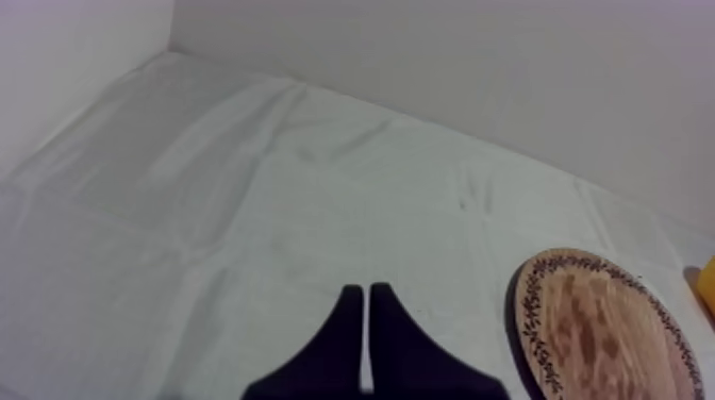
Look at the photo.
<question>Quick one: depth of point (512,309)?</question>
<answer>roughly 37.3 centimetres</answer>
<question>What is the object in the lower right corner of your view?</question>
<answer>It is a round wooden board with a dark decorative pattern around its rim.</answer>
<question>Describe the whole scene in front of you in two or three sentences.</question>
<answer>A pale, creased cloth covers a surface that meets plain light walls at the back and left. A round, light brown wooden-looking piece with a dark patterned border lies at the lower right, and part of something yellow shows at the right edge. Two dark gripper fingers point in from the bottom of the view.</answer>
<question>How far does point (662,335) lie from the point of view of this shot?</question>
<answer>roughly 37.9 centimetres</answer>
<question>So how far away from us is the point at (705,290) in this picture?</question>
<answer>roughly 48.3 centimetres</answer>
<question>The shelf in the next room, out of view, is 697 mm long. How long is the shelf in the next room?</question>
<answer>The shelf in the next room is 697 mm long.</answer>
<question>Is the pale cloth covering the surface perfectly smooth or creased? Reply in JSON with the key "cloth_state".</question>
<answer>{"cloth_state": "creased"}</answer>
